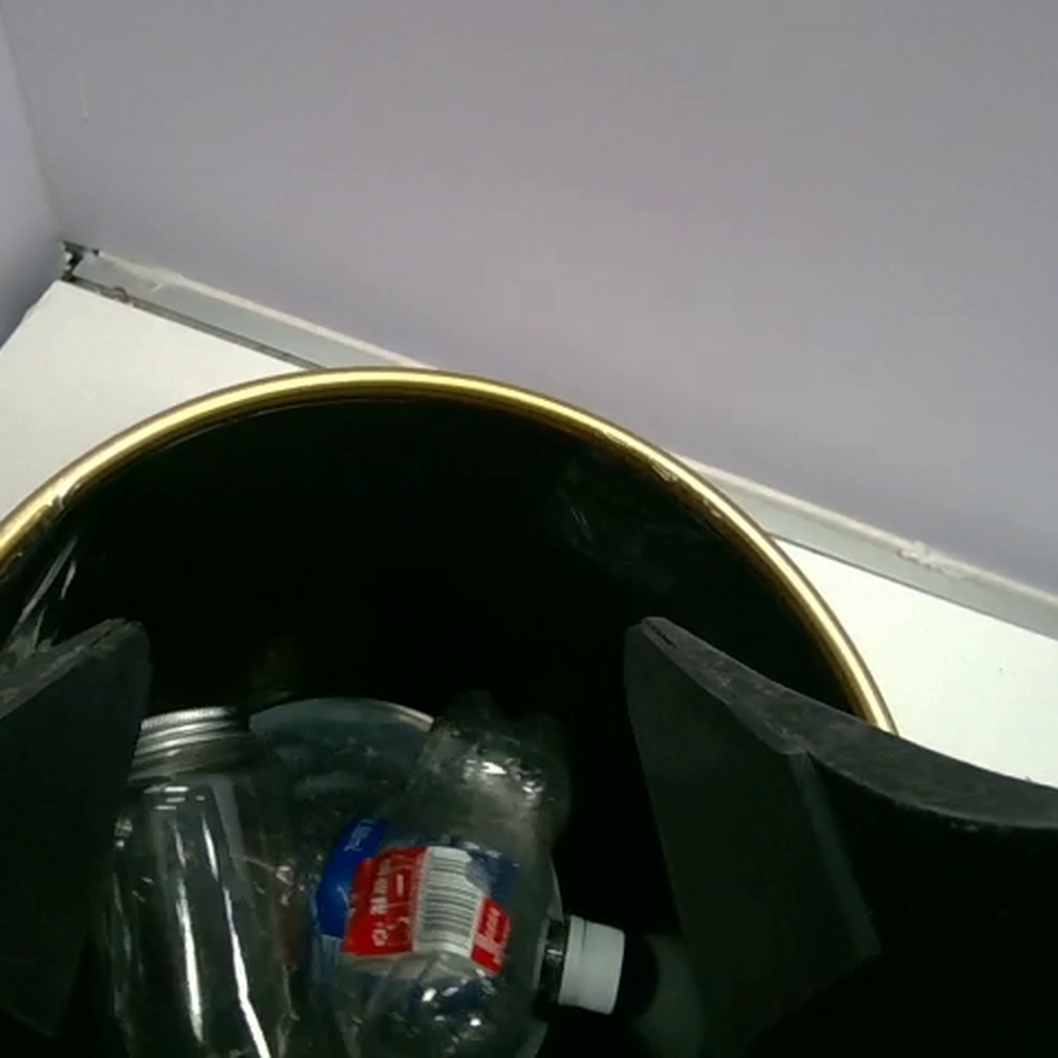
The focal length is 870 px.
Give me the width of the white cap at (x=594, y=946), please.
2.0 cm
Can you estimate how long the white cap at (x=594, y=946) is?
3.0 cm
